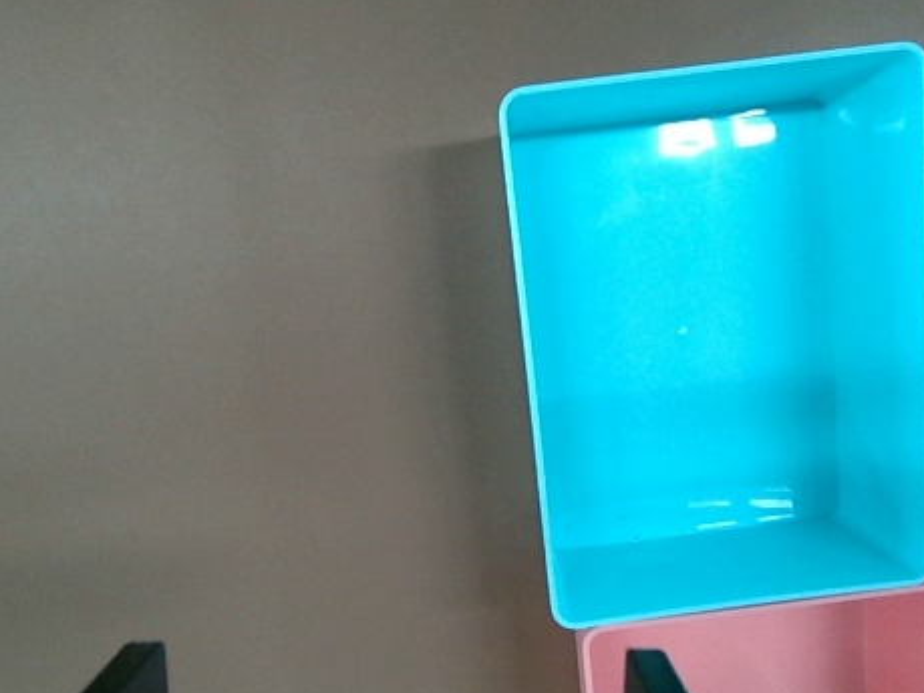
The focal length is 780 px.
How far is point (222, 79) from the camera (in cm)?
51.7
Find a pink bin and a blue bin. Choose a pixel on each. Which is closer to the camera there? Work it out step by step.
Pink bin: at (840, 681), depth ≈ 59.6 cm
Blue bin: at (723, 222), depth ≈ 54.0 cm
Compare the depths: 54.0 < 59.6
Answer: blue bin
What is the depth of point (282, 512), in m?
0.565
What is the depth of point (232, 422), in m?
0.554
